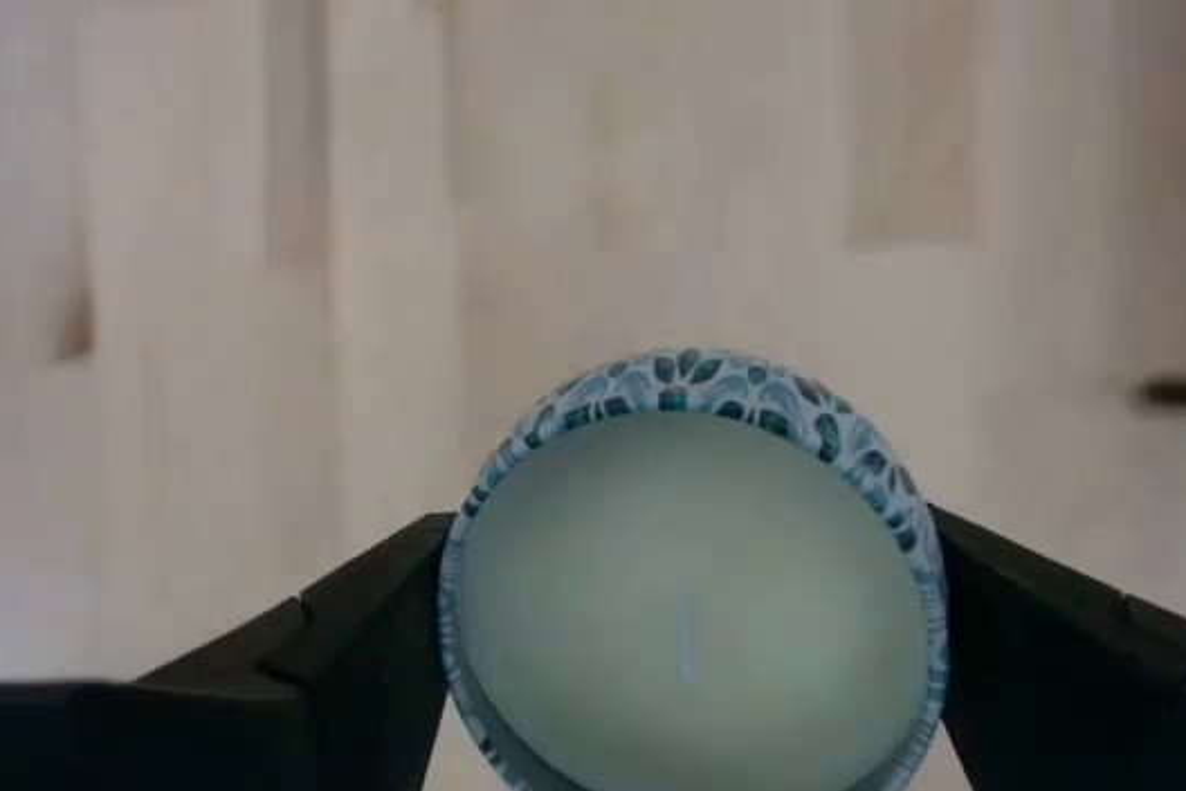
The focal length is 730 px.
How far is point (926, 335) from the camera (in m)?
0.262
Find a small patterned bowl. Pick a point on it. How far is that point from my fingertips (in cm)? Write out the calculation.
Where the fingertips would meet: pixel (677, 530), depth ≈ 10.9 cm
Small patterned bowl: pixel (767, 405), depth ≈ 8.9 cm
Forward = object depth - fingertip depth = 8.9 - 10.9 = -2.0 cm
Right of the fingertips ≈ 0.9 cm
Down from the fingertips ≈ -1.9 cm
Straight-line distance = sqrt(forward^2 + right^2 + down^2) = sqrt((-2.0)^2 + 0.9^2 + (-1.9)^2) = 2.9 cm
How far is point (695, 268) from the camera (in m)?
0.265
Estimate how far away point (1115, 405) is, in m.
0.259
